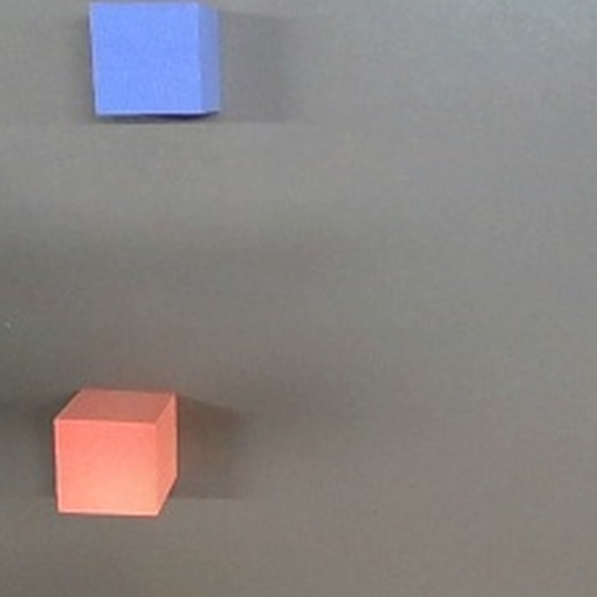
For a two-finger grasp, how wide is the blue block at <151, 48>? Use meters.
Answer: 0.068 meters wide.
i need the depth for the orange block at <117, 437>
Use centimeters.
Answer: Roughly 61.4 centimeters.
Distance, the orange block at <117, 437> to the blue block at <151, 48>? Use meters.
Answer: That's roughly 0.228 meters.
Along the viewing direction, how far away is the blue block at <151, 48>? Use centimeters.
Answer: It's 56.2 centimeters away.
